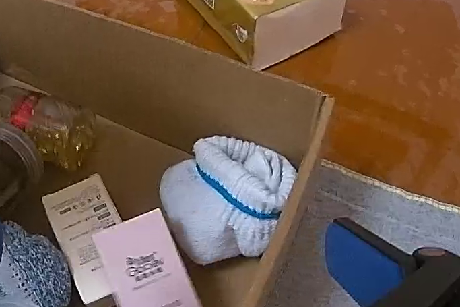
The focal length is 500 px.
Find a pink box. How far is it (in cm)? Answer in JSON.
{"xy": [157, 302], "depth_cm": 24.0}
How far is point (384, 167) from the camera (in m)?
0.33
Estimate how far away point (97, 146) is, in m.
0.35
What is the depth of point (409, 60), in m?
0.40
